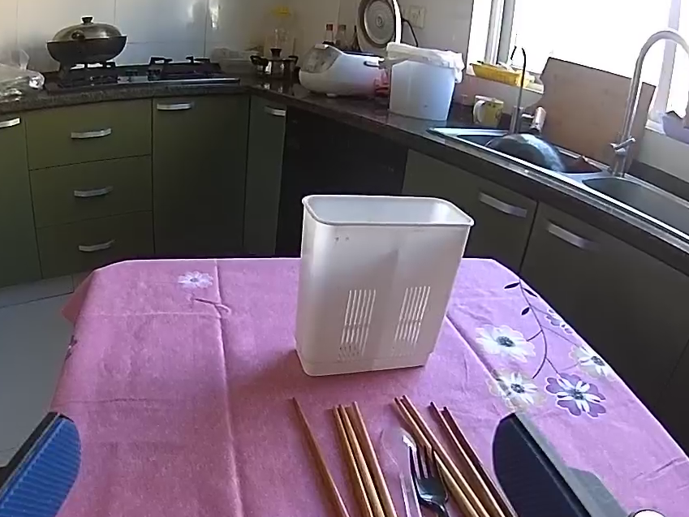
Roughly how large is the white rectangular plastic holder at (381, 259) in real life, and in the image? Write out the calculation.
Real size: about 16.2 cm
Edges: (377, 369), (389, 196)
Size in pixels = sqrt((389 - 377)^2 + (369 - 196)^2) = 173 px
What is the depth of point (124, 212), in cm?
183.4
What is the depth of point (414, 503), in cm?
33.3
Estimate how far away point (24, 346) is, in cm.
154.6
